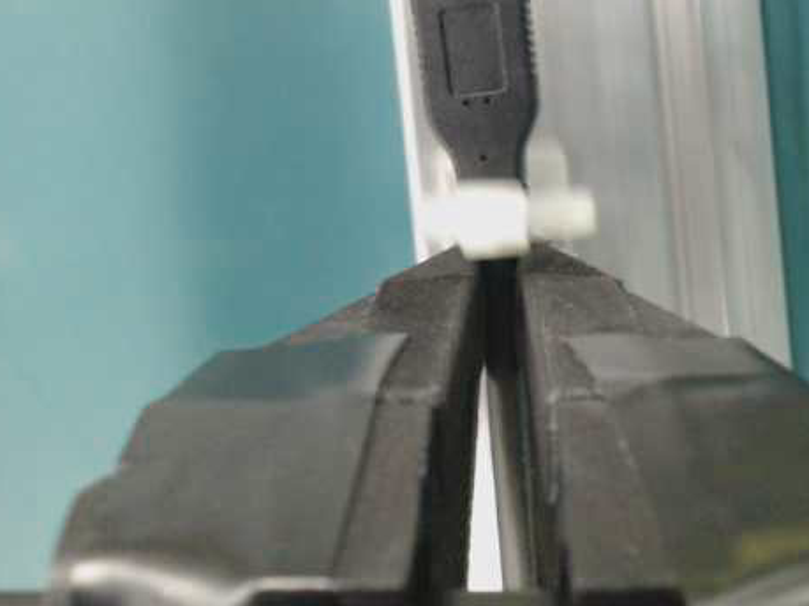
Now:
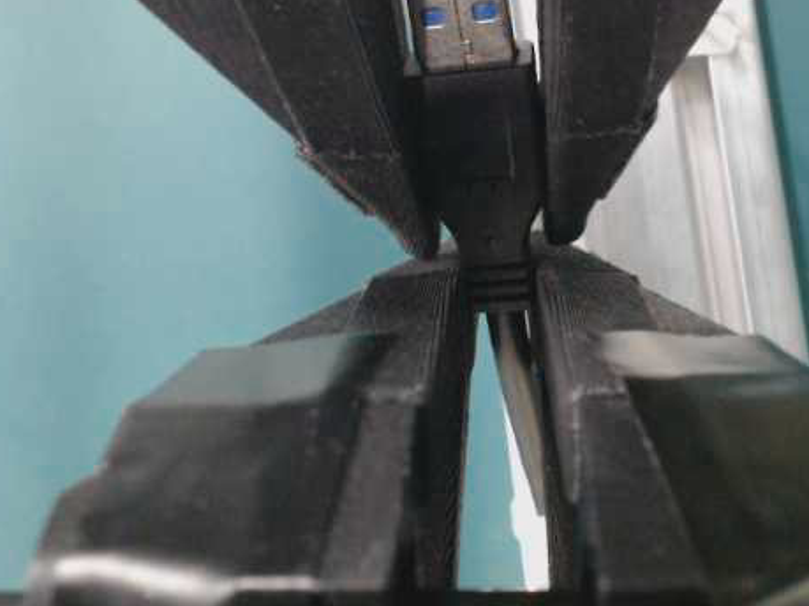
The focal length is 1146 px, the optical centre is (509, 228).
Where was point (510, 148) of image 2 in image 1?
moved
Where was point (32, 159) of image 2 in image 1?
out of view
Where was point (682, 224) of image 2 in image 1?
out of view
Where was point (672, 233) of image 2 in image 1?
out of view
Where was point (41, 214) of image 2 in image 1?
out of view
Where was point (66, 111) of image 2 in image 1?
out of view
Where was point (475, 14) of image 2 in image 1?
moved
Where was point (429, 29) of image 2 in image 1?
moved
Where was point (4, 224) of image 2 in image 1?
out of view
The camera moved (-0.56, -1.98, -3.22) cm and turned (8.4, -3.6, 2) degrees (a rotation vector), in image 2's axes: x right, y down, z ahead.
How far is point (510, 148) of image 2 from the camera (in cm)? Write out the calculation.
In image 1: it moved, so can't triangulate
Depth ≈ 14.3 cm
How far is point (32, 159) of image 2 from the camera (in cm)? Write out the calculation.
In image 1: out of view, so can't triangulate
Depth ≈ 25.0 cm
